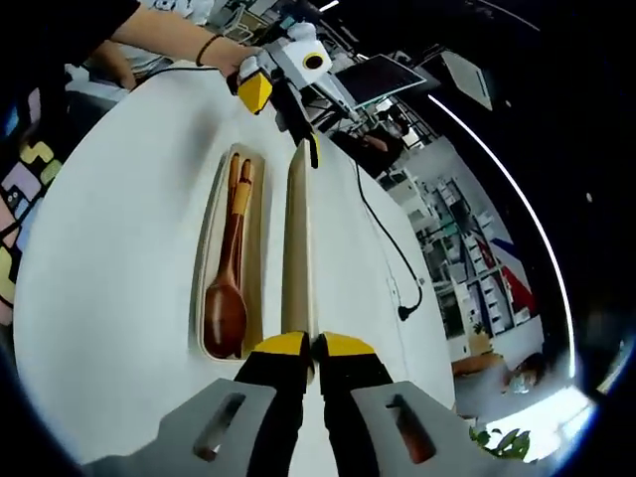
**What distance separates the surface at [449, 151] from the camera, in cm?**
447.1 centimetres

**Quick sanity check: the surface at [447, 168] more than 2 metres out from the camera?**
Yes

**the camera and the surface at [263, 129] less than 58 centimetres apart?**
Yes

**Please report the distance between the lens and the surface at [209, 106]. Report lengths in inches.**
9.9 inches

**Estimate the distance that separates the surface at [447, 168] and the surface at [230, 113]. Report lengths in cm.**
580.4 centimetres

